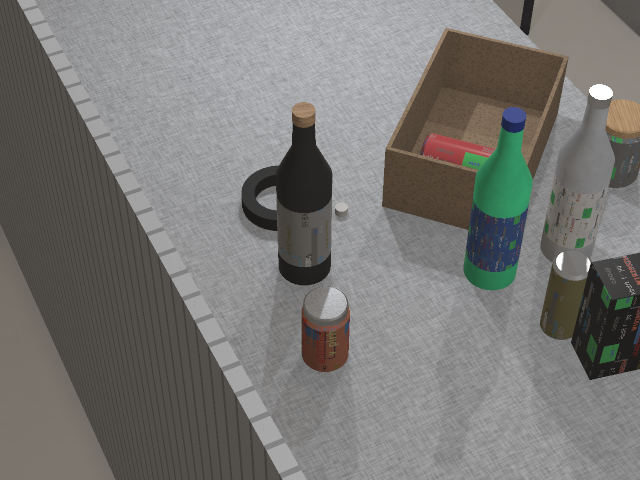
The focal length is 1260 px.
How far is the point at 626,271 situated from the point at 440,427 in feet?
1.023

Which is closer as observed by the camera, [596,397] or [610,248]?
[596,397]

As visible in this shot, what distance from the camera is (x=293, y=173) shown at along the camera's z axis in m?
1.649

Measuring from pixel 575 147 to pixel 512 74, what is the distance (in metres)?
0.364

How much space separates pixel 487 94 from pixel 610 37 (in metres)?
1.650

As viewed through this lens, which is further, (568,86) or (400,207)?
(568,86)

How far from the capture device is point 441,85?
2.071m

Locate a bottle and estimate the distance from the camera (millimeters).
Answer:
[499, 209], 1669 millimeters

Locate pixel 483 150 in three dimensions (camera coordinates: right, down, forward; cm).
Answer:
(24.5, -13.4, 188.4)

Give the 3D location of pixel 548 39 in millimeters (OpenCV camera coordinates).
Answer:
(650, -570, 3570)

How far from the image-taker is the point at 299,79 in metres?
2.099

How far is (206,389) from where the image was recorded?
4.440 ft

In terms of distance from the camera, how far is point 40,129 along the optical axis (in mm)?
1858

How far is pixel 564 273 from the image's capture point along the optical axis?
1636 mm

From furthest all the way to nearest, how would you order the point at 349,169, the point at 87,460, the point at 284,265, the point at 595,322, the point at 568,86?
the point at 87,460 → the point at 568,86 → the point at 349,169 → the point at 284,265 → the point at 595,322

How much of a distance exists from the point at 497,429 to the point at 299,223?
14.92 inches

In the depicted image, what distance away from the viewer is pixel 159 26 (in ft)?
7.194

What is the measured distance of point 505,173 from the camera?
5.376ft
